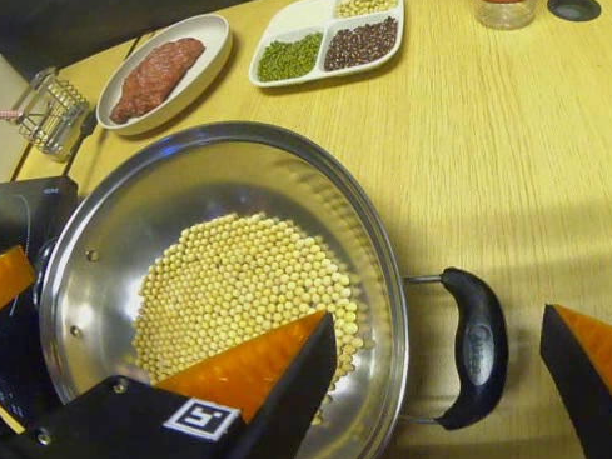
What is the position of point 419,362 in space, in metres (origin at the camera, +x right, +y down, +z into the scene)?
(0.058, 0.088, 0.213)

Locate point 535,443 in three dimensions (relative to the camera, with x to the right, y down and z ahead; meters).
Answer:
(0.105, 0.139, 0.163)

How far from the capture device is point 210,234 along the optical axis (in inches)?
12.27

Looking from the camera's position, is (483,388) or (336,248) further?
(336,248)

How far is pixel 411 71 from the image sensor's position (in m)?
0.310

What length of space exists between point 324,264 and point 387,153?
0.336 ft

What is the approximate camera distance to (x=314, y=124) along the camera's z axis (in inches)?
12.89

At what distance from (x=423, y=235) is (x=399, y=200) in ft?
0.112

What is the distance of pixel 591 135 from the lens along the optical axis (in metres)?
0.214

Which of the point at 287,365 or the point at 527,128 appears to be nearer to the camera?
the point at 287,365

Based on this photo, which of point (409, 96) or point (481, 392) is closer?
point (481, 392)

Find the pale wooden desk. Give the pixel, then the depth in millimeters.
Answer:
(605, 158), 203 millimeters

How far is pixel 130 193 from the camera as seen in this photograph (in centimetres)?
28.4

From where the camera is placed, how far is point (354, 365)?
0.225 m

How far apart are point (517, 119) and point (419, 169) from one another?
84 millimetres

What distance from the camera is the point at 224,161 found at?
267mm

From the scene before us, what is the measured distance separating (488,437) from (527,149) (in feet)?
0.689

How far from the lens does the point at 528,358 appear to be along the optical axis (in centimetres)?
18.5
